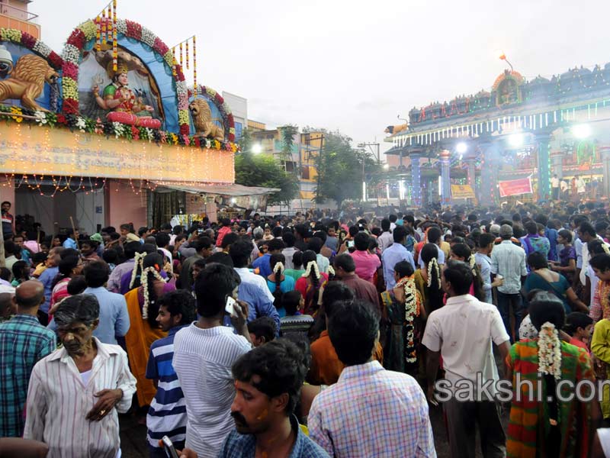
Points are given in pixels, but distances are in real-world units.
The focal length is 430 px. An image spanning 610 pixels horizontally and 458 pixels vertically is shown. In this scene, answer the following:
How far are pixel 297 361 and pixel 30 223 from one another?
1522 centimetres

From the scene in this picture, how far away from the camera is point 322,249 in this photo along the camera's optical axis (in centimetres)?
711

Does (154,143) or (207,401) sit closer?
(207,401)

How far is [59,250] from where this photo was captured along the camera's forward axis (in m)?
5.65

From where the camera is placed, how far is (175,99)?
17514mm

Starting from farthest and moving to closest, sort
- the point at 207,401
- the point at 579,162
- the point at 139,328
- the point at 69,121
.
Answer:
the point at 579,162 > the point at 69,121 > the point at 139,328 > the point at 207,401

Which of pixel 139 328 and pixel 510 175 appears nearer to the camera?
pixel 139 328

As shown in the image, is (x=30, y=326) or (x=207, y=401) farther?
(x=30, y=326)

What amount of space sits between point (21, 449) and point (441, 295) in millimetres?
3969

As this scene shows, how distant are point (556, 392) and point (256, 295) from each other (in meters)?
2.54

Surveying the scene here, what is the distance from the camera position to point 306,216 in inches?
749

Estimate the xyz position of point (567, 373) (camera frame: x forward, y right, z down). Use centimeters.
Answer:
(251, 158, 87)

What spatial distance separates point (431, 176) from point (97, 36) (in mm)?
23797

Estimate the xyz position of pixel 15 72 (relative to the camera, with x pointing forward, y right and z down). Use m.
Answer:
(12.85, -8.39, -4.53)

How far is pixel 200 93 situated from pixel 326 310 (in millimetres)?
17500

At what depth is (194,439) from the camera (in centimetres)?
244

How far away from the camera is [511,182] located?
22.5m

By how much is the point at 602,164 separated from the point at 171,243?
105 feet

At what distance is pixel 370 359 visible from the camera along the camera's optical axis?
2.00 m

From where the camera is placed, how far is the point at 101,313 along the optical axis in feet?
12.8

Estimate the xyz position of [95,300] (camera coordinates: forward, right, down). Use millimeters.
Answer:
(2618, -1247, 426)

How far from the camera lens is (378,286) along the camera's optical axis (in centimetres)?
621

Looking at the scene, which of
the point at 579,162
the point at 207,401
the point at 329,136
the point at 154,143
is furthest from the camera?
the point at 329,136
